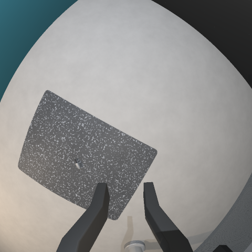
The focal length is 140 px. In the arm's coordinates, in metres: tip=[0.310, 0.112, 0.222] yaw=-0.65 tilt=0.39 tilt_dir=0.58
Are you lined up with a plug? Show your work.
Plug: at (77, 164)
Going straight down, the gripper lands at: (118, 143)
Gap right in the image ≈ -0.128 m
Gap up in the image ≈ -0.060 m
Image right, in the arm's axes = (cos(yaw), sin(yaw)) = (cos(-0.65), sin(-0.65)) = (0.796, -0.605)
Image up, in the arm's axes = (-sin(yaw), cos(yaw)) = (0.605, 0.796)
Move = gap right × image right + gap up × image up = -0.128 × (0.796, -0.605) + (-0.060) × (0.605, 0.796) = (-0.138, 0.030) m
Goal = tip + move = (0.310, 0.112) + (-0.138, 0.030) = (0.172, 0.142) m
Distance to move = √((-0.138)² + 0.030²) = 0.141 m
Lined up (within 0.02 m)? 0.141 ≥ 0.02, so no
